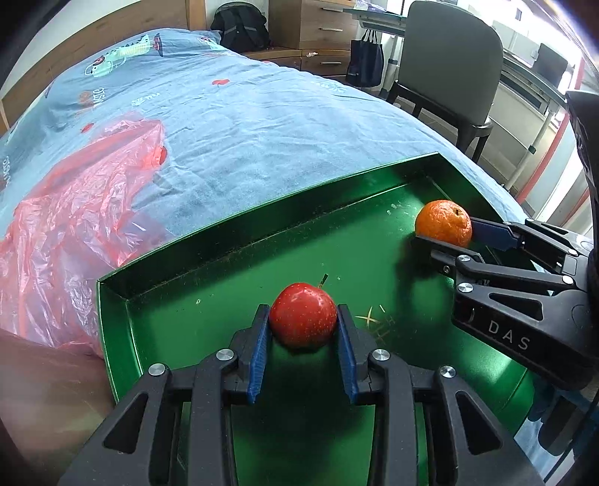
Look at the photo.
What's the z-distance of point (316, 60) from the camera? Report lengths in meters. 1.09 m
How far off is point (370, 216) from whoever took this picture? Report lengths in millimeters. 173 mm
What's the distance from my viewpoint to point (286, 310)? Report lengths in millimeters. 100 mm
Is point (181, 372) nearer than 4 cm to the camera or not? No
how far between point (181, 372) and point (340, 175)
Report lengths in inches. 7 in
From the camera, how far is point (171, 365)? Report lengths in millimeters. 113 mm
